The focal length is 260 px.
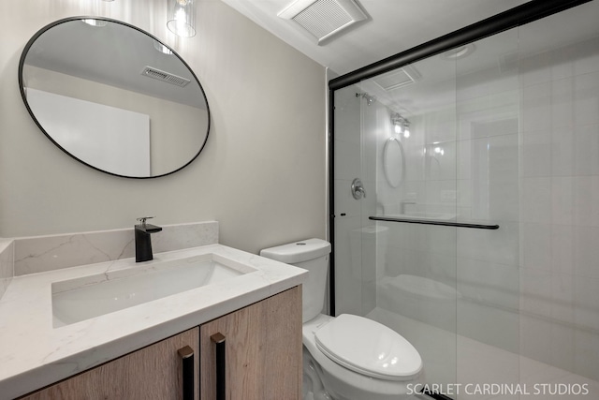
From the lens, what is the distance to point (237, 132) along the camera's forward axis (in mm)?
1325

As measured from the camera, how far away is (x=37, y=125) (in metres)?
0.81

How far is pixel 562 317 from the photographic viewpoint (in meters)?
1.52

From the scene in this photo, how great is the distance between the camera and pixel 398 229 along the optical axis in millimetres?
2012

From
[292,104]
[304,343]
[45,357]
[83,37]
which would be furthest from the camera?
[292,104]

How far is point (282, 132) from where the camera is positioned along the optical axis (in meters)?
1.56

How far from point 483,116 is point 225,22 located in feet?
5.34

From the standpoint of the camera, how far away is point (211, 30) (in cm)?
122

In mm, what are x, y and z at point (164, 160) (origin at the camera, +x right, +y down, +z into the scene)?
(-561, -163, 1061)

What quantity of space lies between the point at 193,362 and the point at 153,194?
73 cm

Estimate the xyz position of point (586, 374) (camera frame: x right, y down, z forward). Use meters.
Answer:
(1.62, 0.98, 1.44)

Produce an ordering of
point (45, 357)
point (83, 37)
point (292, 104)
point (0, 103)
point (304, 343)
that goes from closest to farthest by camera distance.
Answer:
1. point (45, 357)
2. point (0, 103)
3. point (83, 37)
4. point (304, 343)
5. point (292, 104)

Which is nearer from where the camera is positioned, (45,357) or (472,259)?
(45,357)

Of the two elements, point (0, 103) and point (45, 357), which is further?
point (0, 103)

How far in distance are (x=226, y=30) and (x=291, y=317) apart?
4.43ft

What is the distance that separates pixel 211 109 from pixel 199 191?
397mm

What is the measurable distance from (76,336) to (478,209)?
2.01 metres

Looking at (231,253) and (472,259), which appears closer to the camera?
(231,253)

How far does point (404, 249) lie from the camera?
199cm

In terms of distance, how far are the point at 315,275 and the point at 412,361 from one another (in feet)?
1.98

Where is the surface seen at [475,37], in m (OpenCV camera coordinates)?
(0.96, -0.88, 1.39)

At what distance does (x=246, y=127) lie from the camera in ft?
4.49

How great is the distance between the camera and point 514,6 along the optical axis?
1.30 m
